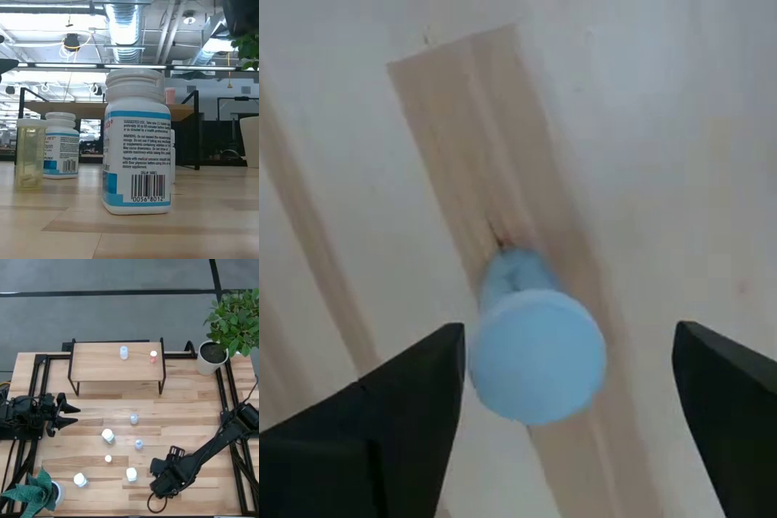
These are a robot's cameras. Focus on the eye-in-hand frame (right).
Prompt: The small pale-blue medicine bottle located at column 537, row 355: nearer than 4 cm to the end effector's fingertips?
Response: Yes.

